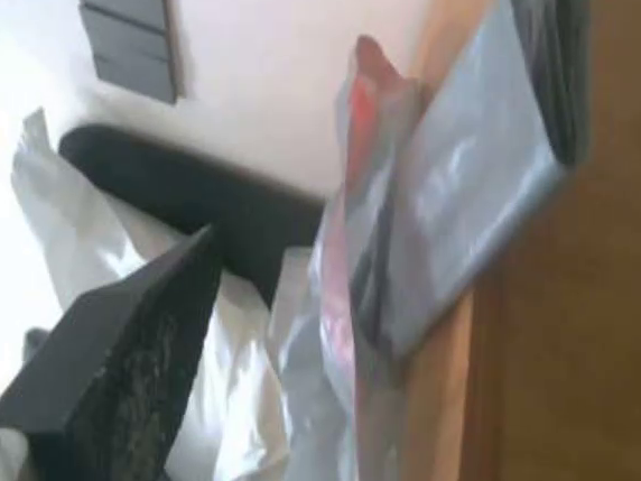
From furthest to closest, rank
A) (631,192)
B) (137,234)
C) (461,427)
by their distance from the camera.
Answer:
1. (137,234)
2. (631,192)
3. (461,427)

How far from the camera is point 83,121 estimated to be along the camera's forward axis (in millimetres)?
727

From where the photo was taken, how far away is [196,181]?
0.716 m

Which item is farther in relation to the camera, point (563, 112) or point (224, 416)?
point (224, 416)

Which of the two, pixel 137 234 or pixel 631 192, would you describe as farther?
pixel 137 234

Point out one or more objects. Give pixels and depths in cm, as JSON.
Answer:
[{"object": "strip", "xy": [488, 192], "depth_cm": 15.4}]

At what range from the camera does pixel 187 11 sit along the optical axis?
53.4 cm

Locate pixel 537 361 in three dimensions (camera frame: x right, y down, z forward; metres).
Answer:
(0.071, 0.030, 0.171)

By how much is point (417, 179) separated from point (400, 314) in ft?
0.141

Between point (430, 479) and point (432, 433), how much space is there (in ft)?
0.040

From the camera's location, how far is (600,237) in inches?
7.43

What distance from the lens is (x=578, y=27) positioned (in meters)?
0.133

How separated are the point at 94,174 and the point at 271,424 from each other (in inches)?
13.32

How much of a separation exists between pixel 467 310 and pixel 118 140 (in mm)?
621

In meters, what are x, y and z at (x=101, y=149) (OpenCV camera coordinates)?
(-0.268, -0.085, 0.719)

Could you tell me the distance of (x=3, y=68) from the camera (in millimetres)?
680

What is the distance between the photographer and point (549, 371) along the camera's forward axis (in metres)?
0.170

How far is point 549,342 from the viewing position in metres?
0.173
